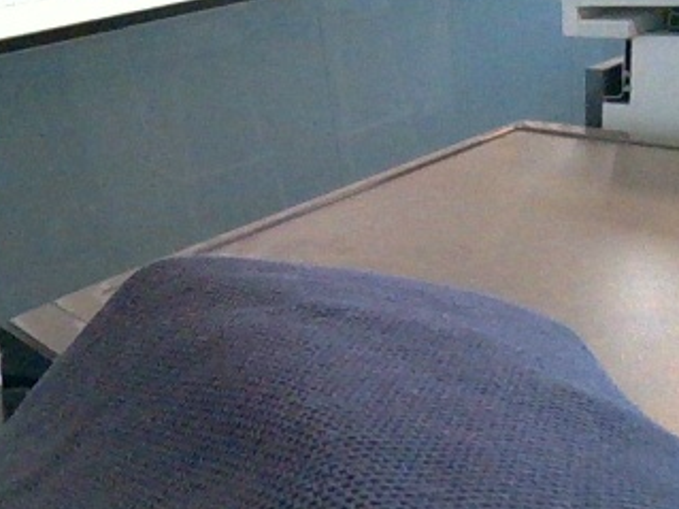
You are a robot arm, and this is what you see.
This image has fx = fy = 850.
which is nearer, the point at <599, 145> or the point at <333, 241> The point at <333, 241>.
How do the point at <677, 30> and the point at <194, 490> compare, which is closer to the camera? The point at <194, 490>.
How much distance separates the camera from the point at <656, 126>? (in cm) 80.8 cm.
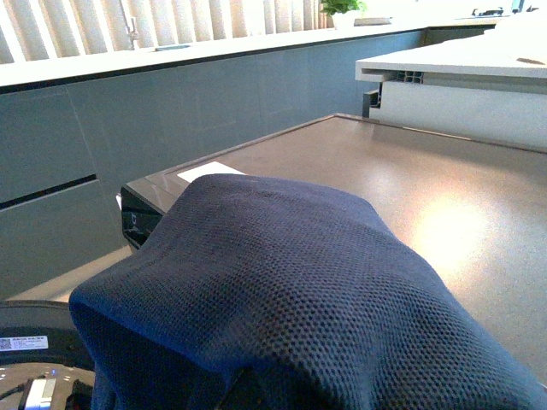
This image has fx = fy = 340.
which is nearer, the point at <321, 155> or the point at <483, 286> The point at <483, 286>.
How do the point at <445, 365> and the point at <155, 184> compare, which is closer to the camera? The point at <445, 365>.
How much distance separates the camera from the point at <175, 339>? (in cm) 7.5 cm.
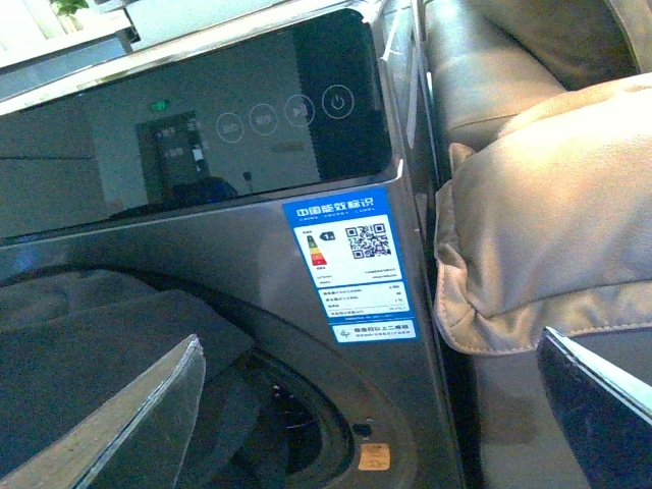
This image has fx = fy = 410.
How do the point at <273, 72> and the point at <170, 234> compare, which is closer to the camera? The point at <273, 72>.
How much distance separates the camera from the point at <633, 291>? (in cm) 26.1 cm.
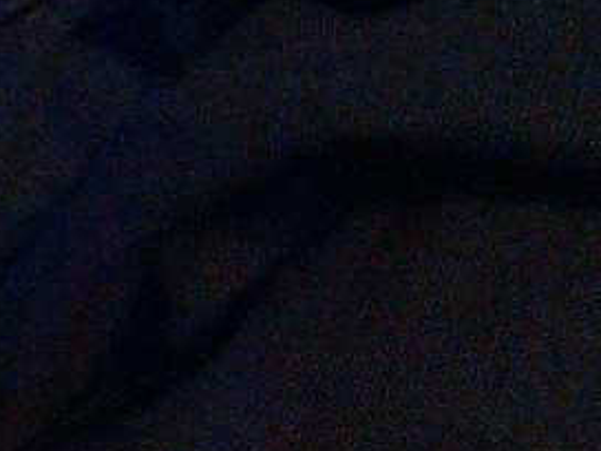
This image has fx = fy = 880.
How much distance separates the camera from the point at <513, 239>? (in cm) 13.3 cm.
